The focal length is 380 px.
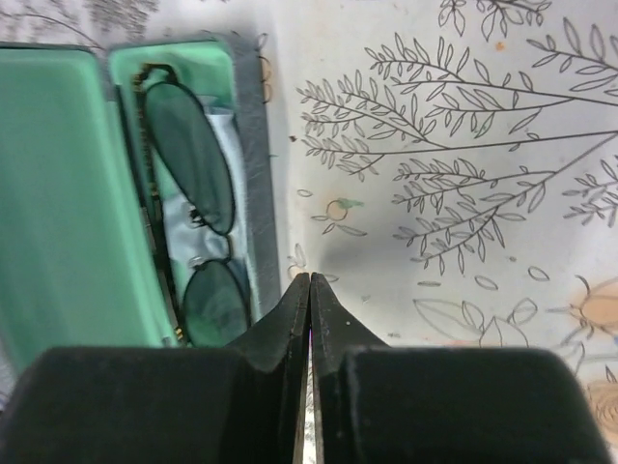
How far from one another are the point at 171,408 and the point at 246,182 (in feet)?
0.391

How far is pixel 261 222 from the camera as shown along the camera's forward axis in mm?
153

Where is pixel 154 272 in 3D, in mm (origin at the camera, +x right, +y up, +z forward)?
(-73, -17, 175)

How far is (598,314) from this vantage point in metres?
0.112

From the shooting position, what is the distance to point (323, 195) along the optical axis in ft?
0.470

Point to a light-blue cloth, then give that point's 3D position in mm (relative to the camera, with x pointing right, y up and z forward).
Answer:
[220, 130], at (-34, 39, 139)

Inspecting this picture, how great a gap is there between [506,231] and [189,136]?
11.7 centimetres

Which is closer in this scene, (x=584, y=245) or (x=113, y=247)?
(x=584, y=245)

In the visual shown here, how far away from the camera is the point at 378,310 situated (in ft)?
0.492

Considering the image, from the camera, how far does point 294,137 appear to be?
5.52 inches

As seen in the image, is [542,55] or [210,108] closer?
[542,55]

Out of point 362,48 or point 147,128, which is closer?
point 362,48

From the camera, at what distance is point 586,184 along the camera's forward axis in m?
0.102

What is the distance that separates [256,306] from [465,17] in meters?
0.128

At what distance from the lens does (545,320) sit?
0.393 feet

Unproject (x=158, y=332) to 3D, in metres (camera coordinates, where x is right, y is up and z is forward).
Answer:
(-0.075, -0.047, 0.184)

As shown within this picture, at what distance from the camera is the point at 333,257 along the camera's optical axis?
15.1cm
